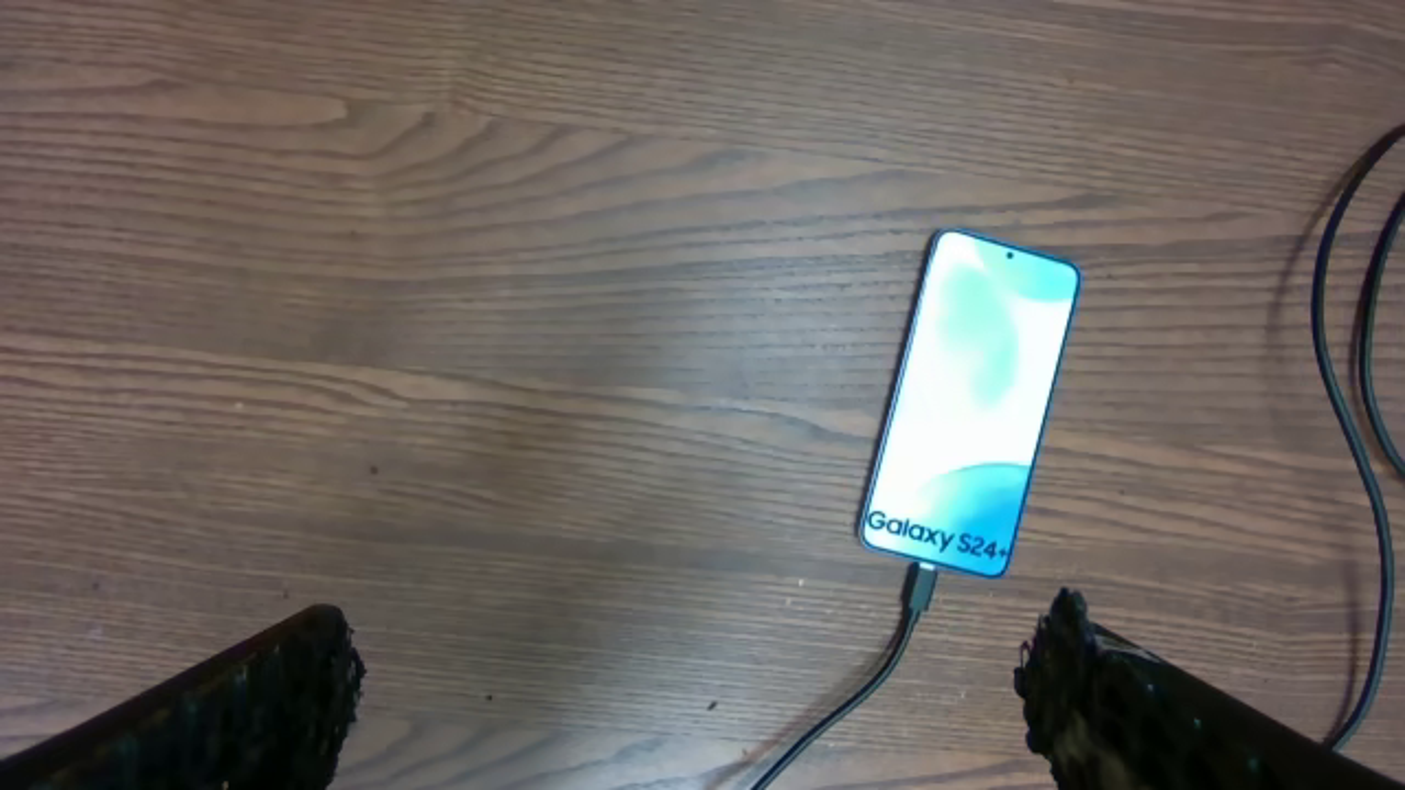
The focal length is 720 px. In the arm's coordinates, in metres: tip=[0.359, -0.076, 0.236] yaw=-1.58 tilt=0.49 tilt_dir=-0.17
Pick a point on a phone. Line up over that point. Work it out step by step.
Phone: pixel (971, 404)
Where the gripper would land: (657, 483)
Offset right in the image: about 0.149 m
Offset up in the image: about 0.038 m
Image right, in the arm's axes = (cos(yaw), sin(yaw)) = (cos(-1.58), sin(-1.58)) = (-0.009, -1.000)
Image up, in the arm's axes = (-sin(yaw), cos(yaw)) = (1.000, -0.009)
Move = offset right * image right + offset up * image up = 0.149 * (-0.009, -1.000) + 0.038 * (1.000, -0.009) = (0.037, -0.149) m
New position = tip + move = (0.359, -0.076) + (0.037, -0.149) = (0.396, -0.225) m
Distance to move = sqrt(0.037^2 + (-0.149)^2) = 0.154 m
Lined up before moving (within 0.02 m)? 0.154 >= 0.02, so no
